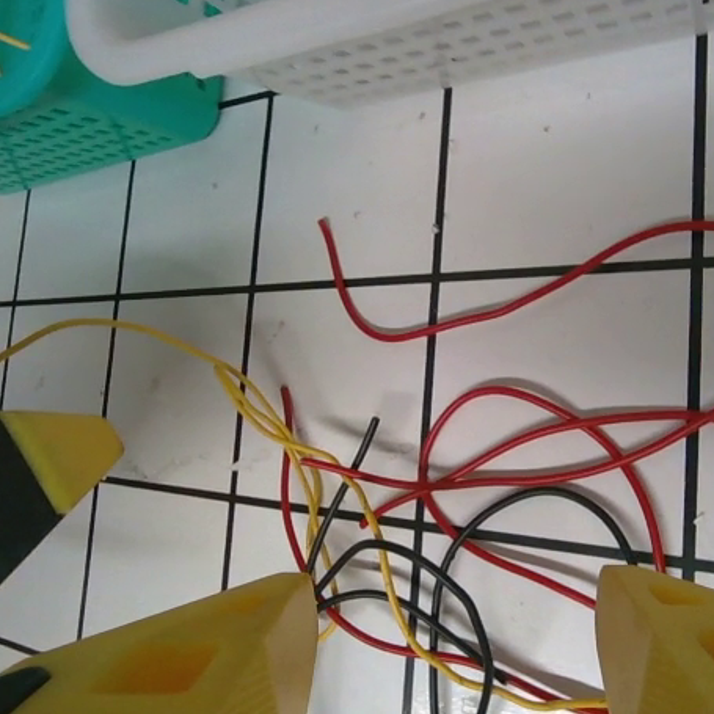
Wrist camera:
Would tapping the teal basket at [43, 121] from the left move it closer to the middle of the image? -> yes
If the image were mirrored left to right before planning, on which side, left or right, would the white basket at [553, 27] appear? -> left
If someone looks at a mirrored copy of this photo, which side, left or right, should they search for the teal basket at [43, 121]? -> right
